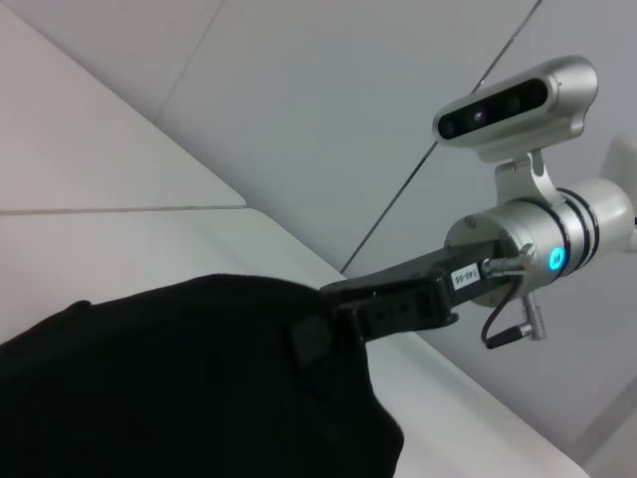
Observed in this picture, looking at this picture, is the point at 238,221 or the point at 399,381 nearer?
the point at 399,381

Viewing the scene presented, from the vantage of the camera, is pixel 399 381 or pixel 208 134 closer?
pixel 399 381

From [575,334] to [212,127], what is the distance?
585mm

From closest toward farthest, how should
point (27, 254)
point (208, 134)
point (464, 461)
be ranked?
1. point (27, 254)
2. point (464, 461)
3. point (208, 134)

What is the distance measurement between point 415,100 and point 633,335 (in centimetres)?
40.9

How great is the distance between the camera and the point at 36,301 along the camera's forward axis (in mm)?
399

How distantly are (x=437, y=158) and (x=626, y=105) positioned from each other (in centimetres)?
23.2

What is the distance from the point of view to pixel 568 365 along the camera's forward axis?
79.7 centimetres

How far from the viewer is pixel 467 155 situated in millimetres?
806

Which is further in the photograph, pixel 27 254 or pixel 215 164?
pixel 215 164

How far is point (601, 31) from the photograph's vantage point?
74.3 centimetres

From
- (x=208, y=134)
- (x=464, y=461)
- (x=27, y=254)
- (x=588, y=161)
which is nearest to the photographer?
(x=27, y=254)

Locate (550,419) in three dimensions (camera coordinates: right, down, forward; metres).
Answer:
(0.316, 0.235, 0.810)

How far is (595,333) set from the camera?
783mm

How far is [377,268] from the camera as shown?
85.9cm

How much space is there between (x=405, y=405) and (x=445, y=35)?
0.481 meters

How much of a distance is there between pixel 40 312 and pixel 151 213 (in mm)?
258

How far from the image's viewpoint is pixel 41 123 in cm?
66.1

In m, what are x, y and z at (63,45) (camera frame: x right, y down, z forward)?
(-0.398, -0.316, 0.981)

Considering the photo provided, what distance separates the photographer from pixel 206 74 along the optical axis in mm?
910

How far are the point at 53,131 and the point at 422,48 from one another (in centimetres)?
47.2

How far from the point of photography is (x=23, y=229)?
0.463m

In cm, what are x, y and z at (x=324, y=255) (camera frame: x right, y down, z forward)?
(1.9, 1.9, 88.2)
